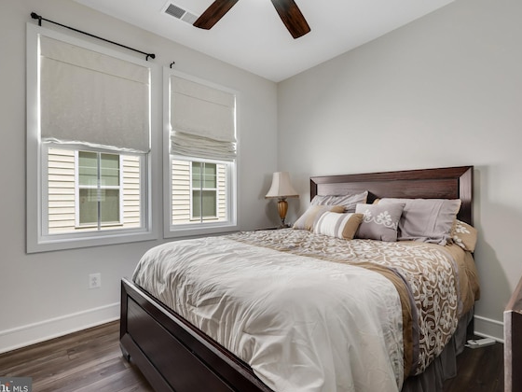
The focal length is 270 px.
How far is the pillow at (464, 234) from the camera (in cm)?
210.5
